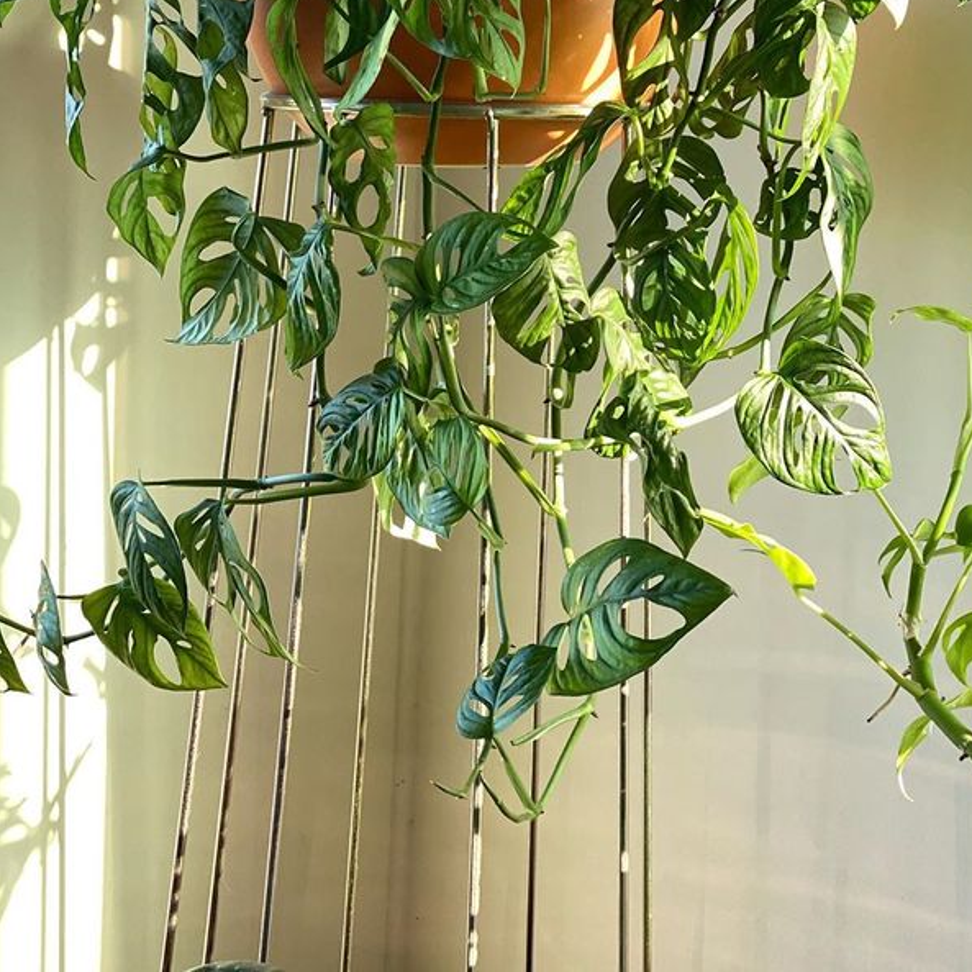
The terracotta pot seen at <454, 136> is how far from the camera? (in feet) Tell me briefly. Depth: 5.7 ft.
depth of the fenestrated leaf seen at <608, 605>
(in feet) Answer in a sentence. I'd say 4.8 ft.
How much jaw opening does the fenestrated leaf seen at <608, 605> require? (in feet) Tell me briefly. Best guess: 0.3 ft.
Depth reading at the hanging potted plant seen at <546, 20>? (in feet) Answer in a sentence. The hanging potted plant seen at <546, 20> sits about 5.2 ft away.
